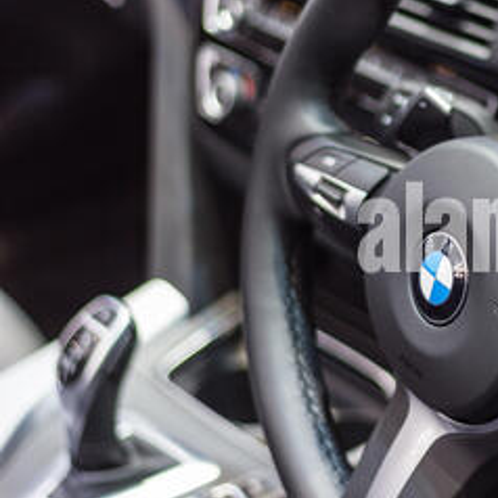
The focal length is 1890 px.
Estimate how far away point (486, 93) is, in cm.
123.0
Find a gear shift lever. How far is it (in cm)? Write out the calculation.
Location: (95, 381)
Edges: (91, 469), (103, 296)
Span in pixels = √((103 - 91)² + (469 - 296)²) = 173 px
True span ≈ 11.3 cm
Distance from the camera = focal length × true span / span in pixels = 1890 × 11.3 / 173 = 123.5 cm
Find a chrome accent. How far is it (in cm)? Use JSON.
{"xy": [442, 427], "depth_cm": 103.8}
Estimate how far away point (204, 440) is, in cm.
133.6
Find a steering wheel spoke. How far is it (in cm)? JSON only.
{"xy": [459, 455], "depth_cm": 103.1}
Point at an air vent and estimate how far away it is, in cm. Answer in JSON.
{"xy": [469, 3], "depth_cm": 122.6}
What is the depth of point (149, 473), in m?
1.28
